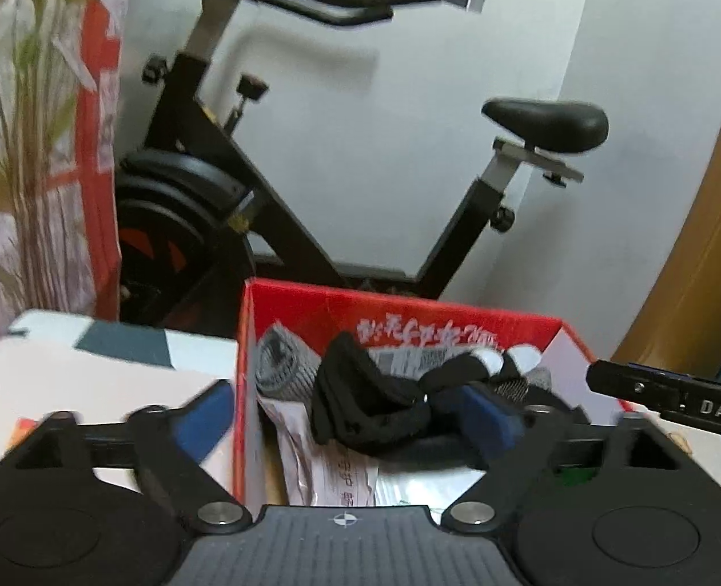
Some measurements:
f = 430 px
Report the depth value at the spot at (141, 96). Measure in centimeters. 83.8
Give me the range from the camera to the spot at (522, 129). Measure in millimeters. 697
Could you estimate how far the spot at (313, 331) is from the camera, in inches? 13.5
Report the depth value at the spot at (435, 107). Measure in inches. 37.6
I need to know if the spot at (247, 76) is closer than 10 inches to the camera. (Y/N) N
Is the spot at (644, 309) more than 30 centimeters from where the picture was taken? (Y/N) Y
